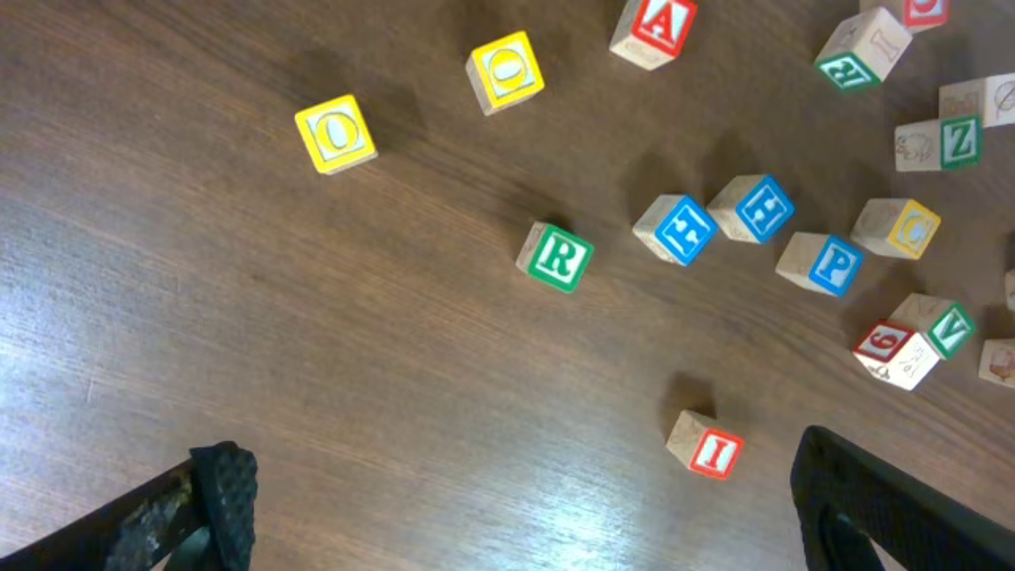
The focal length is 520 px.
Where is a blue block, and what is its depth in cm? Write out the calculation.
Position in the image: (685, 232)
Endpoints: (667, 249), (705, 211)
Apparent size = √((705 - 667)² + (249 - 211)²) = 54 px
Physical size ≈ 3.1 cm
Depth = focal length × physical size / apparent size = 520 × 3.1 / 54 = 29.9 cm
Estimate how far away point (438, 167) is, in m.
0.295
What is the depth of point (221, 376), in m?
0.293
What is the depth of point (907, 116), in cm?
34.5
